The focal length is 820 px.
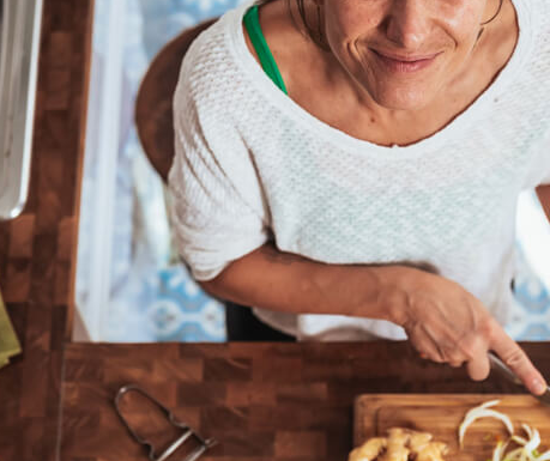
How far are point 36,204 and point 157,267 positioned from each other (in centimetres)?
110

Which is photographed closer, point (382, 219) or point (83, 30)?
point (382, 219)

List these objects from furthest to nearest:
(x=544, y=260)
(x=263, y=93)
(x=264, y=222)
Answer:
(x=544, y=260)
(x=264, y=222)
(x=263, y=93)

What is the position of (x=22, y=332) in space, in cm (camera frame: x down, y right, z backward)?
(15, -37, -120)

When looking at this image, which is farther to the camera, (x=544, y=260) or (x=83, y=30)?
(x=544, y=260)

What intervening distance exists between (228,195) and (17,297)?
1.22 feet

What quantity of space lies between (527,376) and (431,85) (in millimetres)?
409

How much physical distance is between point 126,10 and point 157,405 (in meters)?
1.19

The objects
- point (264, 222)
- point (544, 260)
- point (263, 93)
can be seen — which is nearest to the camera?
point (263, 93)

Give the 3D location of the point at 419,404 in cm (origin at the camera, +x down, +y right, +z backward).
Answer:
(23, 19, -108)

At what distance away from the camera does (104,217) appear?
1.75 metres

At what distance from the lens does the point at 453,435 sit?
3.50ft

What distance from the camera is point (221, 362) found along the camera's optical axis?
116 cm

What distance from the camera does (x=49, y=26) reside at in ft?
4.56

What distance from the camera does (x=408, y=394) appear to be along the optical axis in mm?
1098

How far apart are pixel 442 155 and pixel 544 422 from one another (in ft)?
1.22

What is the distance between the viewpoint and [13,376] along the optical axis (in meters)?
1.17

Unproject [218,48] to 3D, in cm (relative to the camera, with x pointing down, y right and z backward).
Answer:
(-23, -7, -103)

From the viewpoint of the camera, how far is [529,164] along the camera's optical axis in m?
1.14

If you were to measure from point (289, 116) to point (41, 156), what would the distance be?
0.47m

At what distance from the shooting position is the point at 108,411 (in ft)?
3.73

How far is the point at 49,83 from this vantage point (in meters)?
1.34

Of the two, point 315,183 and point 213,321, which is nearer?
point 315,183
